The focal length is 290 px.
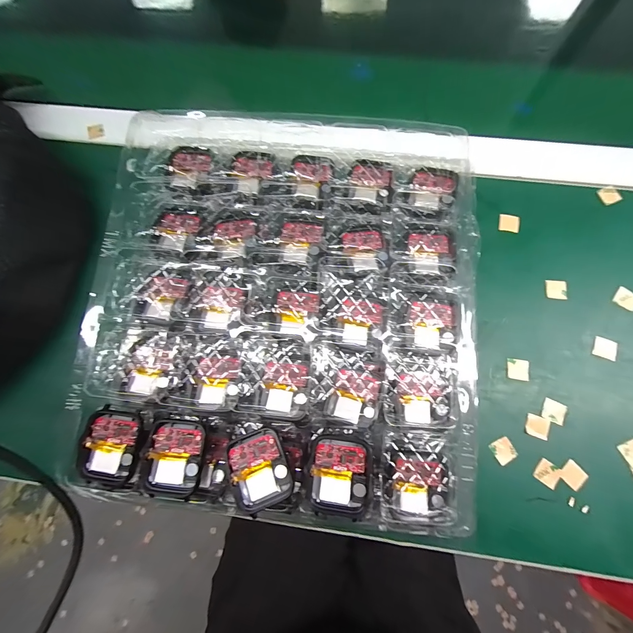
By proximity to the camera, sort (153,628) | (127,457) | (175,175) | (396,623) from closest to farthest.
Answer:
(127,457) → (175,175) → (396,623) → (153,628)

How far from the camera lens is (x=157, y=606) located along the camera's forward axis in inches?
31.41

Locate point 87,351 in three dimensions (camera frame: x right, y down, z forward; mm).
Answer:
(-152, 23, 194)

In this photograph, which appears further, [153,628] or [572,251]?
[153,628]

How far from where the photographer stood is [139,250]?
0.732 feet

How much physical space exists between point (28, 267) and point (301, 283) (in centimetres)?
22.2

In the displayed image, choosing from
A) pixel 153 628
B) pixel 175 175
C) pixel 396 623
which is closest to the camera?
pixel 175 175

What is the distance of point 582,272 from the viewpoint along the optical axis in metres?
0.24

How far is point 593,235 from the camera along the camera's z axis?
0.816 feet

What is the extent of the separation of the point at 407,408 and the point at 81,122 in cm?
39.4

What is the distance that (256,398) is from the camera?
198mm

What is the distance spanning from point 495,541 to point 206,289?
0.26 m

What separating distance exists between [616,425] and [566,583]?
0.96 metres

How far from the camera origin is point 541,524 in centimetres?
20.3

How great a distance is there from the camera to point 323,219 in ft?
0.71

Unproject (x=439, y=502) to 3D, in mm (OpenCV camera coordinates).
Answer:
(80, 121, 190)

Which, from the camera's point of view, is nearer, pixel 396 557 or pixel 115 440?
pixel 115 440

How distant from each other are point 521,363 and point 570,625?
106.0cm

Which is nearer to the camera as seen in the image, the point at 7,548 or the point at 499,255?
the point at 499,255

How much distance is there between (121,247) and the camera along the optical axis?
0.21 metres

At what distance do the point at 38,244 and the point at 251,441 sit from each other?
0.776 feet

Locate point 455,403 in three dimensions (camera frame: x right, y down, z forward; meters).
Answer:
(0.094, 0.059, 0.198)

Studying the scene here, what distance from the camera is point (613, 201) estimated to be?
0.830 ft
